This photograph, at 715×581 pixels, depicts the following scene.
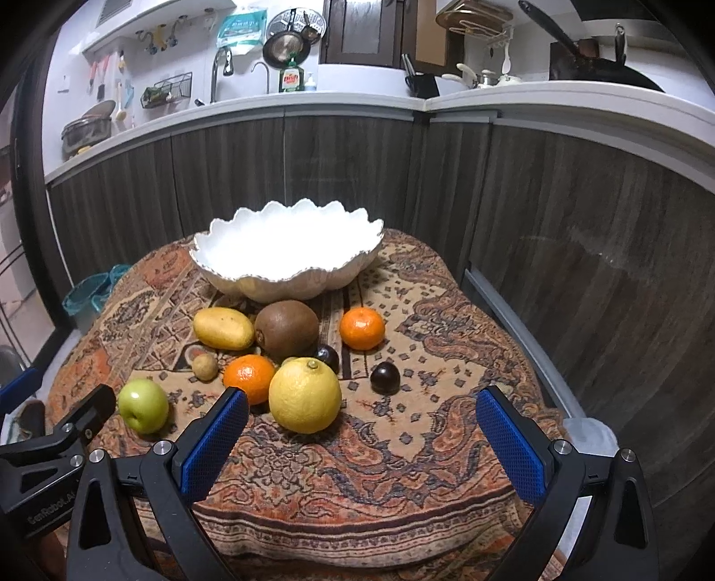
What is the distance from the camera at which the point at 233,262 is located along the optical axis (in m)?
0.395

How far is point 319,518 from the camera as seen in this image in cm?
14.2

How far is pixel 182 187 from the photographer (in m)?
0.724

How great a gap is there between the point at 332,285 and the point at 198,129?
2.557ft

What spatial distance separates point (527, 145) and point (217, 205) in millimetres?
880

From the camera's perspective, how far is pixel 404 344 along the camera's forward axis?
28.7 cm

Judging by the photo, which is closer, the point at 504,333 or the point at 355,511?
the point at 355,511

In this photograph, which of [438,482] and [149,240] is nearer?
[438,482]

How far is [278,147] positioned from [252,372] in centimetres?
76.0

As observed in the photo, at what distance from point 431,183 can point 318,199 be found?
35.6cm

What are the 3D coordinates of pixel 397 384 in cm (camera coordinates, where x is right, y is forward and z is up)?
(3.1, 23.0, -6.5)

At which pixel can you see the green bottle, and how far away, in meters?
(291, 79), 0.878 meters

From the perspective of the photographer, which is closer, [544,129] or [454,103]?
[544,129]

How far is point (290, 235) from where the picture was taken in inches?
18.86

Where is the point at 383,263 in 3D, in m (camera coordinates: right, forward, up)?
(0.034, 0.438, 0.070)

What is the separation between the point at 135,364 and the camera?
0.227 metres

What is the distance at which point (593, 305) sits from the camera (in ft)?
0.820

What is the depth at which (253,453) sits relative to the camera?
178 millimetres
